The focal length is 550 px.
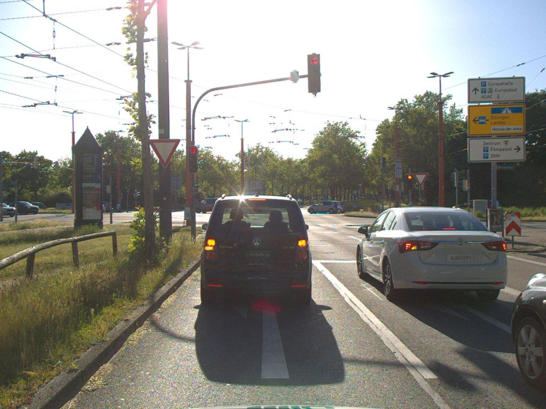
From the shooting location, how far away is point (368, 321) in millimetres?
7232

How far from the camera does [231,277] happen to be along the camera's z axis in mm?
7821

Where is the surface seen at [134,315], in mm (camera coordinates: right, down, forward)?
(-1721, 1308, 6811)

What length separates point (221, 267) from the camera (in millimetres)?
8002

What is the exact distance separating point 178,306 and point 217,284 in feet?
2.26

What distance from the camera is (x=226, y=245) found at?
7.94m

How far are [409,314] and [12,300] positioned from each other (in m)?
5.16

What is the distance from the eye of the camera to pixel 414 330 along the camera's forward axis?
6835mm

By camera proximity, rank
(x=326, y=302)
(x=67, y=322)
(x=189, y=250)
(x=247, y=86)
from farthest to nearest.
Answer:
(x=247, y=86) > (x=189, y=250) > (x=326, y=302) > (x=67, y=322)

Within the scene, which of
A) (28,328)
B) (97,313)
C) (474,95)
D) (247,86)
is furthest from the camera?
(474,95)

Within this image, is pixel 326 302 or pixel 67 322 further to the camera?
pixel 326 302

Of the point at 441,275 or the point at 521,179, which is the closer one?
the point at 441,275

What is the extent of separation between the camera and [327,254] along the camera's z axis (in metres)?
16.8

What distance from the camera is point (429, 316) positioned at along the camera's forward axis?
766 centimetres

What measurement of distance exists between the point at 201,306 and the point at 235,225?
1.86 m

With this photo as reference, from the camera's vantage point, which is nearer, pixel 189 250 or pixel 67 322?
pixel 67 322

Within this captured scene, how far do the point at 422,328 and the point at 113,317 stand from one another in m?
3.77

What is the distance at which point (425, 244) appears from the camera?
8134mm

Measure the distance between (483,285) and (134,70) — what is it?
337 inches

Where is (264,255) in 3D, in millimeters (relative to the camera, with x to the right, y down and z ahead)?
(-117, 704, 7983)

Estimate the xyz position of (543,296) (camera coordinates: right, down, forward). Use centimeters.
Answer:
(228, 74, 470)

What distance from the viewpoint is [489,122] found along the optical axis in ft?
73.9

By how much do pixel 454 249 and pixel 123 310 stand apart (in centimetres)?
481
